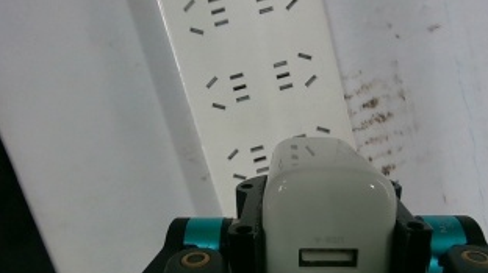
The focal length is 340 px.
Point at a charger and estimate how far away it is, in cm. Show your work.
Pixel: (329, 211)
Opposite edges: (266, 251), (388, 251)
Size in the image = 388 - 266 = 122 px
True size ≈ 2.9 cm
Depth = focal length · true size / size in the image = 340 · 2.9 / 122 = 8.1 cm
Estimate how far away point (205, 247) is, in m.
0.08
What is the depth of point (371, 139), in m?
0.23
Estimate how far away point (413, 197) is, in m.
0.23
